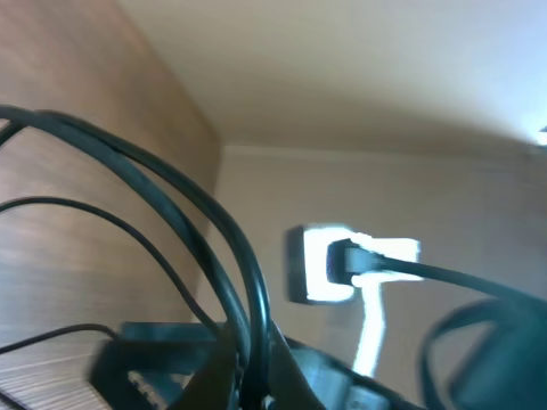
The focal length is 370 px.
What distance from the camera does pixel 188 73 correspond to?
0.699 m

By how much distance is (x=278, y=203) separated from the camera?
93.9 centimetres

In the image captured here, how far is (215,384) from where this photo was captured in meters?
0.060

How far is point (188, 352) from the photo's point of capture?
0.137 m

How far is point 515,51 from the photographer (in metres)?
0.529

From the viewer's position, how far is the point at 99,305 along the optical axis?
552 millimetres

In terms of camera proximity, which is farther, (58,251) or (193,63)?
(193,63)

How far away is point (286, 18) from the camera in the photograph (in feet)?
1.722

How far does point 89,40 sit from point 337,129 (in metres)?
0.524

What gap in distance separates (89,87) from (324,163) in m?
0.591

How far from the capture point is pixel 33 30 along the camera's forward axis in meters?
0.399

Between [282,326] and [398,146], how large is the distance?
49.9cm

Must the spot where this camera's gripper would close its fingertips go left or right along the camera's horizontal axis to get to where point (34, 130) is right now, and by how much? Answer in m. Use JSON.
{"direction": "left", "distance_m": 0.271}

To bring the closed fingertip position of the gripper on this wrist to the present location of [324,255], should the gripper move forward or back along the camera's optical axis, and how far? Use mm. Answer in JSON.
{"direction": "forward", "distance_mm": 99}

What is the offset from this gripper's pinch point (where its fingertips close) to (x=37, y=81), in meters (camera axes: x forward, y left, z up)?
(0.315, 0.267, 0.177)

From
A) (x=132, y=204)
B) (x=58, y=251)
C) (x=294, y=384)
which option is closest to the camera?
(x=294, y=384)

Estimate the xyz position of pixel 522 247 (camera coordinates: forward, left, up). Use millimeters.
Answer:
(827, -541, -93)

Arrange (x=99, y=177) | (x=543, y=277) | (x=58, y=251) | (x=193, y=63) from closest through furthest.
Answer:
(x=58, y=251) < (x=99, y=177) < (x=193, y=63) < (x=543, y=277)

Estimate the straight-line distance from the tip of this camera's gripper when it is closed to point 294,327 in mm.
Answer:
808

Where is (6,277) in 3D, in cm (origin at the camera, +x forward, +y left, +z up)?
(39.1, 29.7, -8.0)

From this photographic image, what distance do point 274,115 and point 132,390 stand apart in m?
0.734

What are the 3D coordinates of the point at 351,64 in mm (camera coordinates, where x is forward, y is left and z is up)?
(605, -126, 228)

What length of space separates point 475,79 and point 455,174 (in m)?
0.322

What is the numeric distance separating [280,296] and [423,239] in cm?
35.4

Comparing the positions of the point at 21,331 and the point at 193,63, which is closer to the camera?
the point at 21,331

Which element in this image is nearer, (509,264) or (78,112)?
(78,112)

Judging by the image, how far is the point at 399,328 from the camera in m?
0.840
